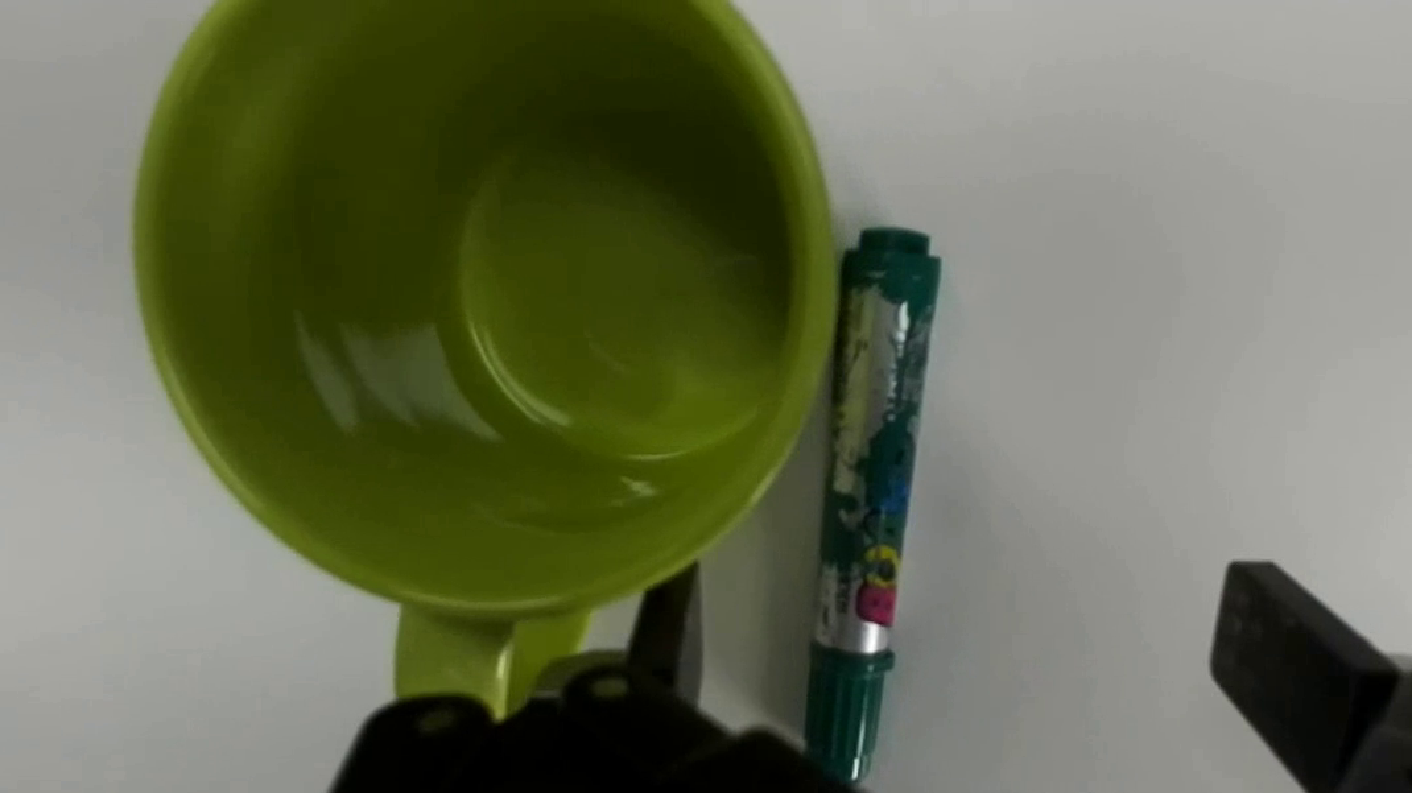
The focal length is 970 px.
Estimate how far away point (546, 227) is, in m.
0.201
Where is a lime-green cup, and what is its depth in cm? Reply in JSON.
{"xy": [503, 316], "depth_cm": 20.4}
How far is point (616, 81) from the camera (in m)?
0.183
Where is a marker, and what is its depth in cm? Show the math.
Pixel: (874, 447)
Edges: (823, 501), (908, 508)
Apparent size = √((908 − 823)² + (508 − 501)²) = 85 px
Real size ≈ 1.8 cm
Depth = focal length × real size / apparent size = 970 × 1.8 / 85 = 20.5 cm
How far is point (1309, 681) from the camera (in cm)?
13.3
